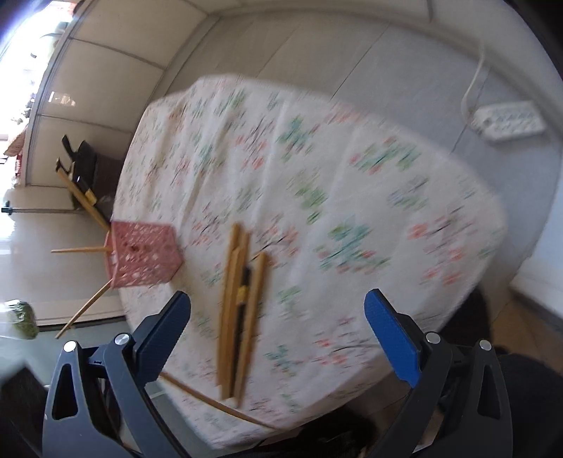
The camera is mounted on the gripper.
The point at (320,197) is at a depth of 17.5 centimeters.
As the crow flies, the point at (146,364) to the point at (443,150) is 49.6 centimeters.
Between the point at (146,364) and the point at (259,287), the greater distance from the camera belongs to the point at (259,287).
Looking through the camera, the point at (386,169) is about 14.4 centimeters away.
From the viewpoint of this photo, the point at (443,150) is 31.0 centimeters away.
The point at (114,135) is at a depth of 85.0 centimeters.
The estimated depth of the point at (437,132) from the camera is 31.2 centimeters.
